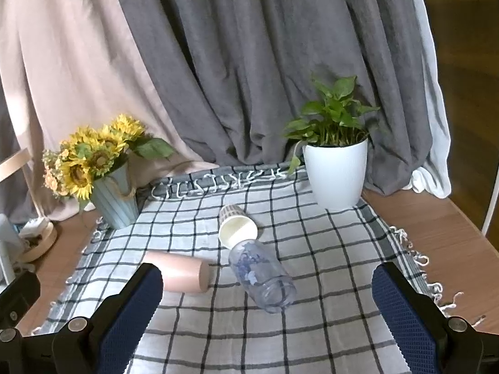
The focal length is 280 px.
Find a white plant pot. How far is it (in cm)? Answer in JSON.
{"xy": [335, 169], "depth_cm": 54.5}
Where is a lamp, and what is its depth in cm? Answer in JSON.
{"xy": [38, 231], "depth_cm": 63.6}
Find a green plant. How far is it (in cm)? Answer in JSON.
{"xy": [332, 120], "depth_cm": 53.7}
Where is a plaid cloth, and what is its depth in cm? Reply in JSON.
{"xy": [218, 369], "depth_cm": 32.0}
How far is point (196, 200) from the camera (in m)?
0.74
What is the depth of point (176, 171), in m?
0.79
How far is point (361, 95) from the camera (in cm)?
58.3
